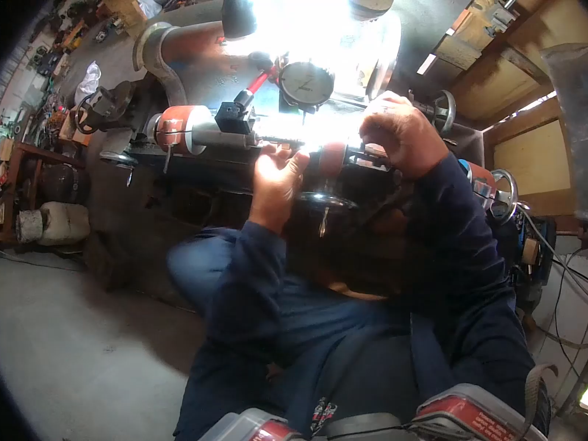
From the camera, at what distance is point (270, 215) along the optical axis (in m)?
0.319

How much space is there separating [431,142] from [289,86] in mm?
171

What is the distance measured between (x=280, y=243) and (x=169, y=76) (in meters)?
0.445

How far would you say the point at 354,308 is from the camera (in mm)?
402

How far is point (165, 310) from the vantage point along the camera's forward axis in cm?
90.6

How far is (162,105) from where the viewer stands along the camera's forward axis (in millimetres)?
485

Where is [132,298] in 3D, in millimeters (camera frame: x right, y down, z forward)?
(-877, 405, 934)

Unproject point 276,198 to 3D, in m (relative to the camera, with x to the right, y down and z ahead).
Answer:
(-0.024, -0.030, 0.309)

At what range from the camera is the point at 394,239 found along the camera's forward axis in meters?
0.679

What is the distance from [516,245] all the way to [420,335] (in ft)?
1.897

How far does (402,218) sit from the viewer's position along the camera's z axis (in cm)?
70.3

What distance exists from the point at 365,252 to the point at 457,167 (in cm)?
54.7

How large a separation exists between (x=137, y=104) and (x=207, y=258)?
47.5 centimetres

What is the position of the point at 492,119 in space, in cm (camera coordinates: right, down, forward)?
(112.8, -60.3, 83.0)

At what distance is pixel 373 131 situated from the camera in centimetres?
25.0

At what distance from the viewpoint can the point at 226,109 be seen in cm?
26.3

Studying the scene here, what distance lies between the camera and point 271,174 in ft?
1.018
